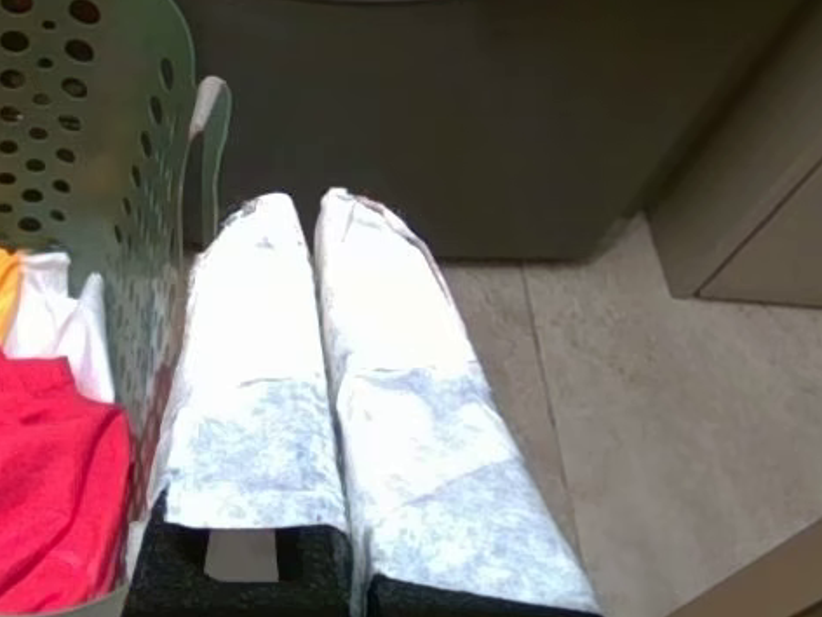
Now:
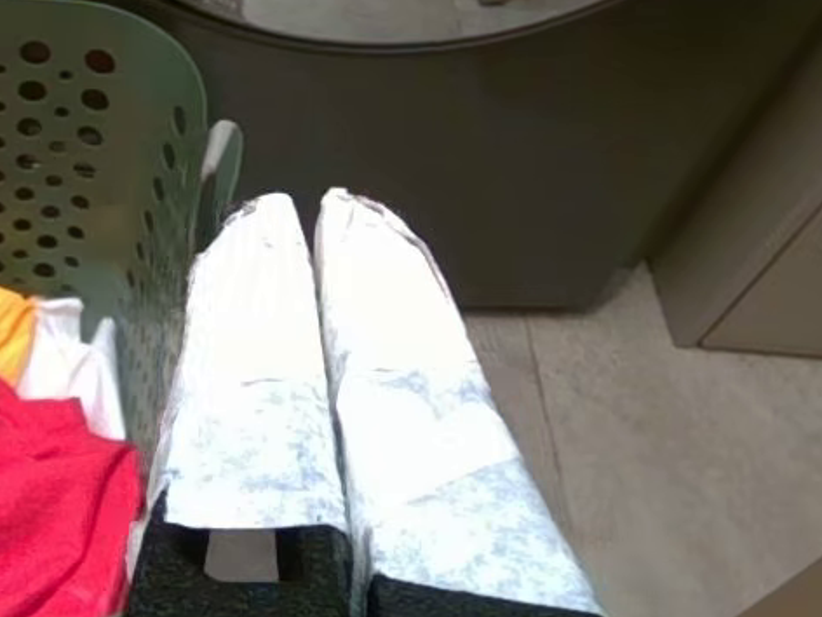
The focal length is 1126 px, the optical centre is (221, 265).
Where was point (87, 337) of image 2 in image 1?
[75, 292]
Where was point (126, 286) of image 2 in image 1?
[113, 241]
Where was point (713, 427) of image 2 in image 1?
[709, 379]
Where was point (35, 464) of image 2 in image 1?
[22, 428]
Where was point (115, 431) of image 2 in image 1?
[104, 392]
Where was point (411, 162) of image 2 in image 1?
[406, 116]
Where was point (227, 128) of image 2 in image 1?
[216, 85]
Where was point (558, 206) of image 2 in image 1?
[556, 157]
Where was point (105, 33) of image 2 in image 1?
out of view
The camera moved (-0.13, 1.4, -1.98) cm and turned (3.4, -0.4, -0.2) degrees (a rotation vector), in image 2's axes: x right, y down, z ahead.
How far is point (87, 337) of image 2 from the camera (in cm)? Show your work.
Match in image 1: (75, 292)
Lens distortion: small
Corrected for the turn = (75, 292) rotated by (-3.4, 0.4, 0.2) degrees = (82, 358)
Shift in y = 358 - 337 = 21 px
Pixels from centre = 358 - 265 = 93 px
Depth = (focal length * move down - pixels from centre * move ahead) / shift = (1126 * 1.4 - 93 * (-1.98)) / 21 = (1576.4 - (-184.14)) / 21 = 1760.54 / 21 = 83.8 cm
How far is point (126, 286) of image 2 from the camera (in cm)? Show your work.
Match in image 1: (113, 241)
Lens distortion: small
Corrected for the turn = (113, 241) rotated by (-3.4, 0.4, 0.2) degrees = (121, 307)
Shift in y = 307 - 286 = 21 px
Pixels from centre = 307 - 265 = 42 px
Depth = (focal length * move down - pixels from centre * move ahead) / shift = (1126 * 1.4 - 42 * (-1.98)) / 21 = (1576.4 - (-83.16)) / 21 = 1659.56 / 21 = 79.0 cm
